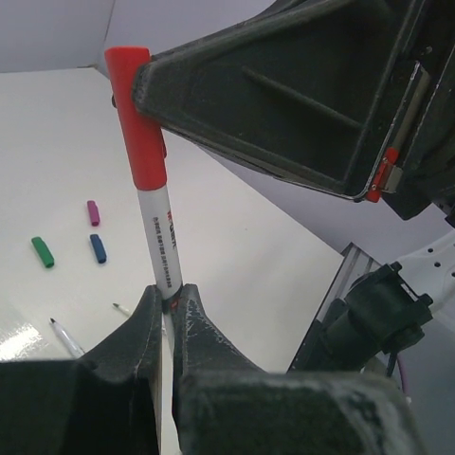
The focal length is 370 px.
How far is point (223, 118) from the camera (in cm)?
11.3
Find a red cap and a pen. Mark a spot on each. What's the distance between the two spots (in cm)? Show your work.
Red cap: at (142, 133), depth ≈ 11.1 cm
Pen: at (72, 346), depth ≈ 36.4 cm
Difference in the image plane ≈ 17.8 cm
Depth difference = 36.4 - 11.1 = 25.3 cm
Distance = sqrt(difference in the image plane^2 + depth difference^2) = sqrt(17.8^2 + 25.3^2) = 30.9 cm
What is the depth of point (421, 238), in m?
0.681
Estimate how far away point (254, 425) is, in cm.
3.5
